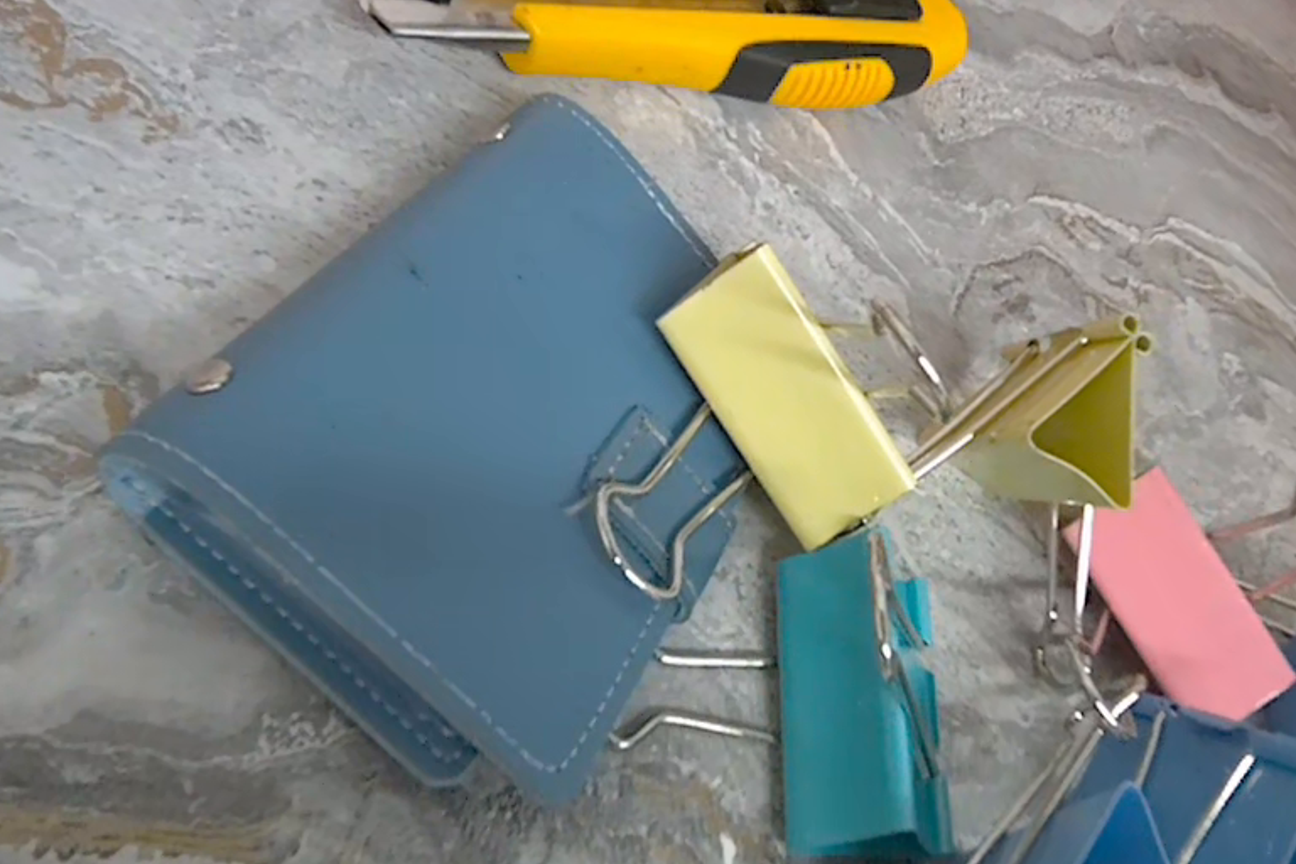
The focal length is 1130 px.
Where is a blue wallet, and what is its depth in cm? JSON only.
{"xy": [368, 473], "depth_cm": 16.6}
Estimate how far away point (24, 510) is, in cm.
16.3
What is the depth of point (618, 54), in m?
0.242
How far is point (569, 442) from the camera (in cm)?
18.8
